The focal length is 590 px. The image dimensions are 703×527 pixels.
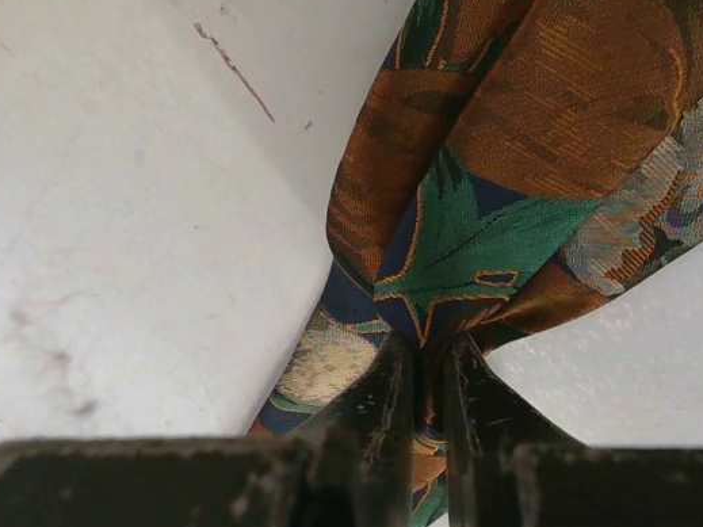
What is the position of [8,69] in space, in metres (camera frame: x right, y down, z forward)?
(-0.085, -0.049, 0.158)

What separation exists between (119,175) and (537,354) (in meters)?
0.119

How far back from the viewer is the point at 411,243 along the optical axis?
12.2cm

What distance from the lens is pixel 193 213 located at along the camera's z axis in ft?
0.527

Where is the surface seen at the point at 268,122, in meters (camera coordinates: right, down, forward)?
(-0.018, -0.032, 0.138)

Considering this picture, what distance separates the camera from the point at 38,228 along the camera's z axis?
0.187 meters

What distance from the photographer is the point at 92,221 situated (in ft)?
0.579

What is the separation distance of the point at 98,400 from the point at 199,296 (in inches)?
3.16

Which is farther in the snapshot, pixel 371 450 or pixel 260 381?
pixel 260 381

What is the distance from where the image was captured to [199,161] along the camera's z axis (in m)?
0.151

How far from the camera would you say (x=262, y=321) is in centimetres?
17.3

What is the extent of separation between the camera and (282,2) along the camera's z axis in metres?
0.121

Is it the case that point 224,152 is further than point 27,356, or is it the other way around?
point 27,356

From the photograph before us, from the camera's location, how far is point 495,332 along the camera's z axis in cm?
12.9

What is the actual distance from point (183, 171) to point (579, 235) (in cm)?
9.9

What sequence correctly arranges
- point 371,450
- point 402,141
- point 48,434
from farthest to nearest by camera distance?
point 48,434
point 402,141
point 371,450

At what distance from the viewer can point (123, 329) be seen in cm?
19.8

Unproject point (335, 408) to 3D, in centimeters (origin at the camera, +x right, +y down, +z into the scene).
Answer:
(-0.2, 2.3, 9.3)

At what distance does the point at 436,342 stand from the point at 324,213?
0.140ft

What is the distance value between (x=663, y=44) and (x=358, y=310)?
0.299 ft

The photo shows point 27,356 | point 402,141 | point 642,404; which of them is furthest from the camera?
point 27,356

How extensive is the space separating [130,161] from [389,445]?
11.4 cm

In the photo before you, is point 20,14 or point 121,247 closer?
point 20,14
